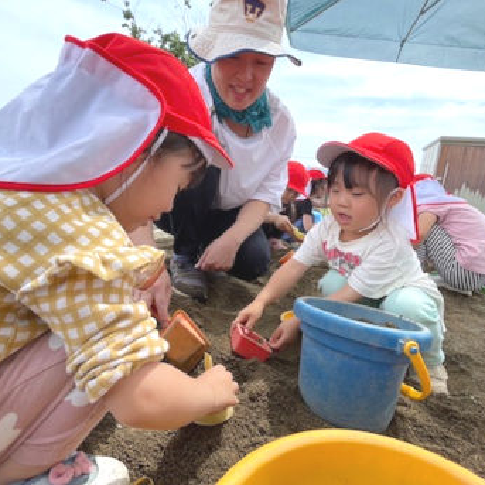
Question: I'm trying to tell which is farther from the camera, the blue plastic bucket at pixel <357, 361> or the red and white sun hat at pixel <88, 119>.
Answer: The blue plastic bucket.

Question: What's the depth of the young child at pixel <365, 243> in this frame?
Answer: Around 1191 mm.

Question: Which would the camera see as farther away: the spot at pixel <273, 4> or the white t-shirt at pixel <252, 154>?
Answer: The white t-shirt at pixel <252, 154>.

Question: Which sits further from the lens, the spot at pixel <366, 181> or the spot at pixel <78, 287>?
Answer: The spot at pixel <366, 181>.

